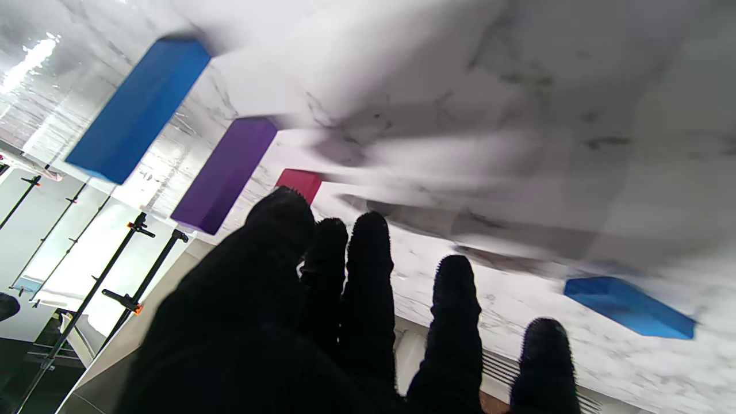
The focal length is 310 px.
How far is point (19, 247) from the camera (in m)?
3.845
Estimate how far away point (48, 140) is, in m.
0.357
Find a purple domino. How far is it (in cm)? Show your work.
Pixel: (218, 184)
Opposite edges: (191, 226), (262, 118)
Size in pixels = sqrt((262 - 191)**2 + (226 - 118)**2) = 129 px
Real size ~ 4.3 cm
Distance = focal length * real size / size in pixels = 310 * 4.3 / 129 = 10.3 cm
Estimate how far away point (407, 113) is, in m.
0.077
